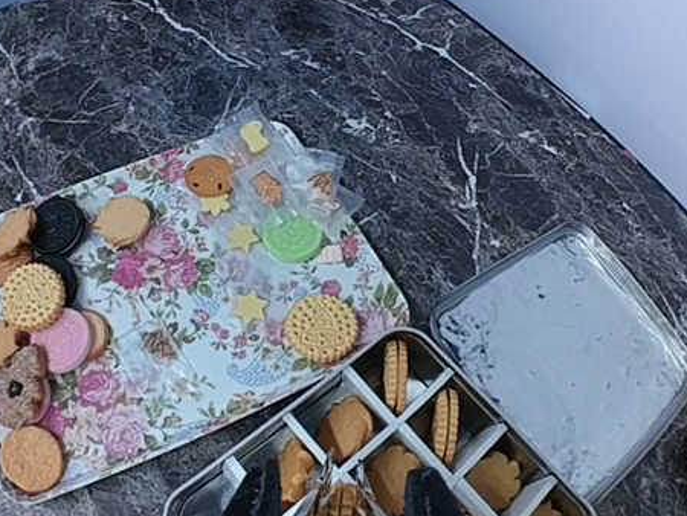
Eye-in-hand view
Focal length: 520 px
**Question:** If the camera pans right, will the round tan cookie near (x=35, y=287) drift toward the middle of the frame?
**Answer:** No.

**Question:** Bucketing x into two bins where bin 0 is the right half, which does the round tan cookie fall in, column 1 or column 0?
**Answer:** Column 1.

